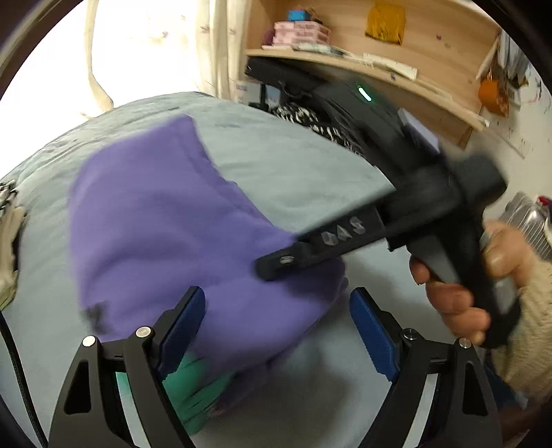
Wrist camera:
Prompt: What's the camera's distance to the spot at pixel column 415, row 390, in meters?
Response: Approximately 0.040 m.

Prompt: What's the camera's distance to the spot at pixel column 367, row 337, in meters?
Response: Approximately 0.085 m.

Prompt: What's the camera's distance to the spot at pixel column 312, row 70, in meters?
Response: Approximately 0.860 m.

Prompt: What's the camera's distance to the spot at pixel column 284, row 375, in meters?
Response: Approximately 0.169 m.

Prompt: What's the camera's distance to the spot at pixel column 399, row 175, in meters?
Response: Approximately 0.092 m.

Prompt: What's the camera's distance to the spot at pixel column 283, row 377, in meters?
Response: Approximately 0.167 m.

